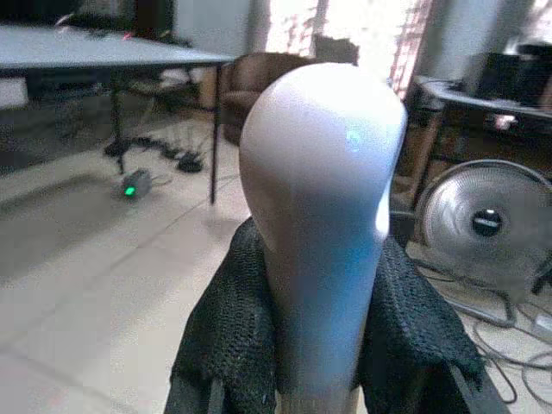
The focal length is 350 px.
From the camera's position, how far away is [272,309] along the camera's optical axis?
0.065 m

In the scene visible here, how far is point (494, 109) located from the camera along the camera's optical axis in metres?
1.118

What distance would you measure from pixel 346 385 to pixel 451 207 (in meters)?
1.210

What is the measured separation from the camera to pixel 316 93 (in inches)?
2.37

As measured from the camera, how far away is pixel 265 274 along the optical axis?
0.066 metres

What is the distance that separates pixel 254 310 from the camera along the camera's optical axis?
0.062 metres

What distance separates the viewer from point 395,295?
6.4 centimetres

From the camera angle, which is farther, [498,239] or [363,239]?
[498,239]

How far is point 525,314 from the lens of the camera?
1179 millimetres

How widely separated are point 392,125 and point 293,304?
3.5cm

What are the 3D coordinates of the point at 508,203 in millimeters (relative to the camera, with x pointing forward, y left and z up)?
(1090, -712, 13)

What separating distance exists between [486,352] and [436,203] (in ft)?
1.528

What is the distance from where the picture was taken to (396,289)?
0.065m

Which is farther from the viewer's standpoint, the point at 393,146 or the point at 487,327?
the point at 487,327

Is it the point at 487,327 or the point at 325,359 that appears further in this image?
the point at 487,327

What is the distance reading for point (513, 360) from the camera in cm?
99.8

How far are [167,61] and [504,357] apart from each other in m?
1.272

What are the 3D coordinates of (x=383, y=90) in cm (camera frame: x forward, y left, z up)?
(6.4, -1.9, 2.1)

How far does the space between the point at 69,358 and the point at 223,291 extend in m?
0.967

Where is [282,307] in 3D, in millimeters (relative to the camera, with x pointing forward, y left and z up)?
(63, 0, -18)
